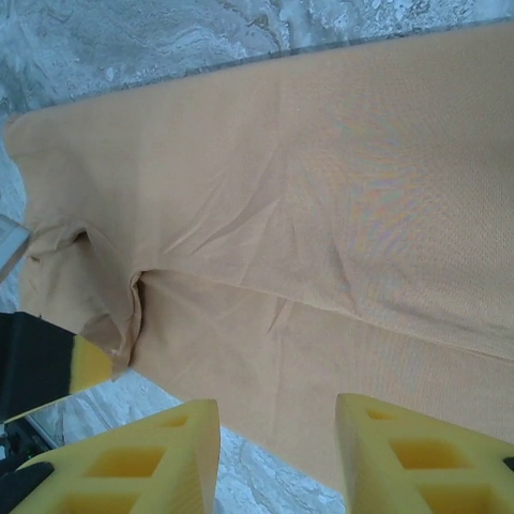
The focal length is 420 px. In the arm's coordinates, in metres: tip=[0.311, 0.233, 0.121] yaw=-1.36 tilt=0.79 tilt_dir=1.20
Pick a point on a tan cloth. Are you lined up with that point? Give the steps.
Tan cloth: pixel (376, 220)
Going straight down, the gripper lands at: (438, 331)
Gap right in the image ≈ -0.027 m
Gap up in the image ≈ 0.048 m
Image right, in the arm's axes = (cos(yaw), sin(yaw)) = (cos(-1.36), sin(-1.36)) = (0.209, -0.978)
Image up, in the arm's axes = (-sin(yaw), cos(yaw)) = (0.978, 0.209)
Move = gap right × image right + gap up × image up = -0.027 × (0.209, -0.978) + 0.048 × (0.978, 0.209) = (0.041, 0.036) m
Target = tip + move = (0.311, 0.233) + (0.041, 0.036) = (0.352, 0.269) m
Distance to move = √(0.041² + 0.036²) = 0.055 m
Lined up (within 0.02 m)? 0.055 ≥ 0.02, so no
